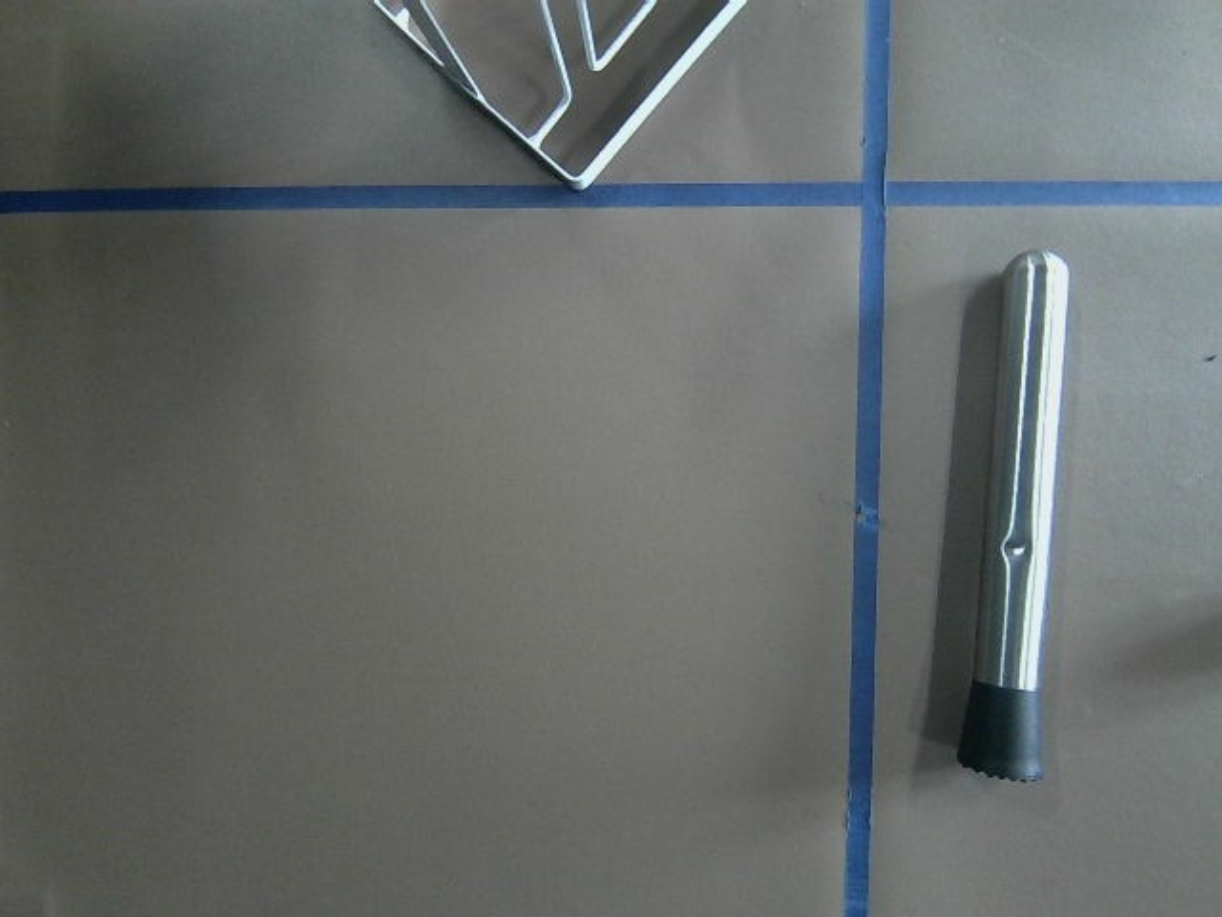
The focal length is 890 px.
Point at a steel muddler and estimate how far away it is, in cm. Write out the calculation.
Position in the image: (1012, 535)
Edges: (998, 777), (1031, 251)
Size in pixels = √((1031 − 998)² + (777 − 251)²) = 527 px
True size ≈ 20.8 cm
Distance = focal length × true size / size in pixels = 890 × 20.8 / 527 = 35.1 cm
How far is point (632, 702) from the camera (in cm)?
38.4
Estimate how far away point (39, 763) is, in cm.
40.5
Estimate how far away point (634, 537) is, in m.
0.38
